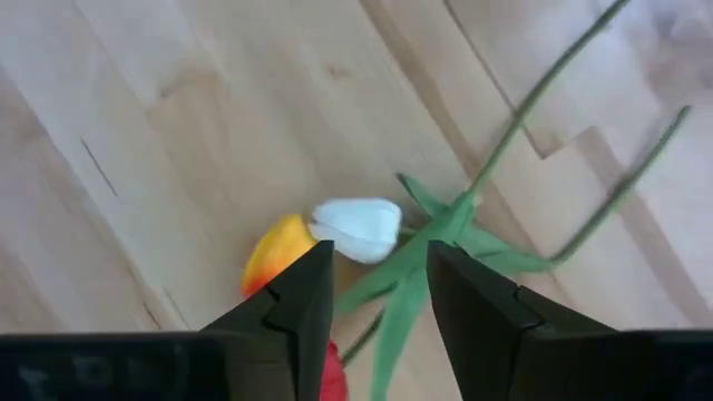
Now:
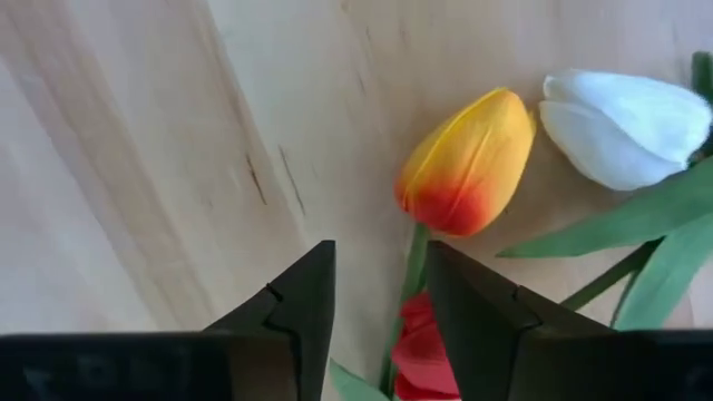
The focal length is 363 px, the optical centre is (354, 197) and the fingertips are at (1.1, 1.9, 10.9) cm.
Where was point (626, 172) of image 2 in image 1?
[365, 254]
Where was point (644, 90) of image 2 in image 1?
[357, 208]
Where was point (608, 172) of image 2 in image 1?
[357, 255]
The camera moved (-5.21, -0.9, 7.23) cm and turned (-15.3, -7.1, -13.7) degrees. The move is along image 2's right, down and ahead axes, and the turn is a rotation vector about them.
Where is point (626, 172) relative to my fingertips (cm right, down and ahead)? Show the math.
In image 1: (365, 254)
Lens distortion: small
Without the rotation = (365, 254) rotated by (15.3, 7.1, 13.7) degrees = (408, 164)
Shift in x = 408 - 626 = -218 px
Pixels from centre = 408 - 354 = 54 px
Depth = (focal length · move right - pixels from centre · move ahead) / shift = (363 · (-5.21) - 54 · 7.23) / (-218) = (-1891.23 - 390.42) / (-218) = -2281.65 / (-218) = 10.5 cm
Right of the camera = (x - centre x) · depth / focal length = (626 - 354) · 10.5 / 363 = 7.9 cm
Down from the camera = (y - centre y) · depth / focal length = (172 - 197) · 10.5 / 363 = -0.7 cm
Offset = (right, down, depth) - fingertips = (7.9, -0.7, 10.5) - (1.1, 1.9, 10.9) = (6.8, -2.6, -0.4) cm
If I closed now, would that point be between the fingertips? no
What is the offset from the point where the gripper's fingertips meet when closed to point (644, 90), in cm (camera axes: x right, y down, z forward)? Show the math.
In image 1: (357, 208)
Lens distortion: small
Without the rotation = (357, 208) rotated by (15.3, 7.1, 13.7) degrees = (412, 116)
Shift in x = 412 - 644 = -232 px
Pixels from centre = 412 - 354 = 58 px
Depth = (focal length · move right - pixels from centre · move ahead) / shift = (363 · (-5.21) - 58 · 7.23) / (-232) = (-1891.23 - 419.34) / (-232) = -2310.57 / (-232) = 10.0 cm
Right of the camera ≈ 8.1 cm
Down from the camera ≈ -3.0 cm
Offset = (right, down, depth) - fingertips = (8.1, -3.0, 10.0) - (1.1, 1.9, 10.9) = (7.0, -4.9, -0.9) cm
If I closed now, would that point be between the fingertips? no
